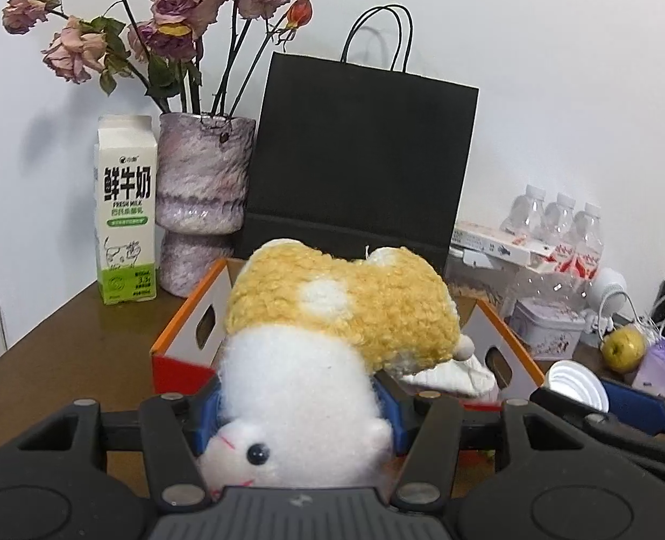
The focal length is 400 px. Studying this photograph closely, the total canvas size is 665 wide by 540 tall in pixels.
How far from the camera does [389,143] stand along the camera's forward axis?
1.480ft

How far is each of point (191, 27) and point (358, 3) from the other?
0.277 metres

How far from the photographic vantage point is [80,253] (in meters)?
0.609

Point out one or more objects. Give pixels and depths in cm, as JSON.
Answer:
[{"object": "plush", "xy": [336, 329], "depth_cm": 13.3}, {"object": "table", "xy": [51, 351], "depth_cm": 33.4}, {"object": "vase", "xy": [202, 200], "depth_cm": 45.5}]

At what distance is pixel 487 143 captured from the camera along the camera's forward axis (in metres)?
0.556

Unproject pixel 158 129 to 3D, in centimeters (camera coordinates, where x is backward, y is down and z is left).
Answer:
(-55.4, -21.9, 26.6)

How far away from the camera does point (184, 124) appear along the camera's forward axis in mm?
423

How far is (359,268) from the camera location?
0.506ft

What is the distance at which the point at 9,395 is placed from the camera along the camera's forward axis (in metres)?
0.257

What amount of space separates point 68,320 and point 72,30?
1.071 ft

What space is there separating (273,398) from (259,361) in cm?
1.5

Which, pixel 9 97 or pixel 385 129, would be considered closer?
pixel 385 129

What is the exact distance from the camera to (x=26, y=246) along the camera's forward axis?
60.2cm

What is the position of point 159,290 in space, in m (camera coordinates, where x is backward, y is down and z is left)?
(-0.516, 0.028, 0.237)

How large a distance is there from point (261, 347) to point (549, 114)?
2.017 feet

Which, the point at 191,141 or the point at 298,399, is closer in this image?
the point at 298,399

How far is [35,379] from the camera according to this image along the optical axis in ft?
0.946
